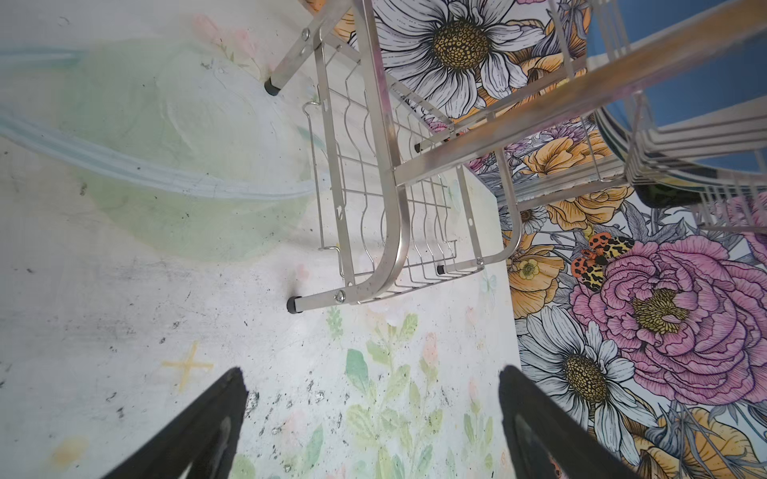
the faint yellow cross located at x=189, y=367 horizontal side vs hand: Left
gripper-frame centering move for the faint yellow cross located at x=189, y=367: Left by 5 inches / down by 3 inches
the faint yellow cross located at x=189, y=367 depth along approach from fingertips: 3 inches
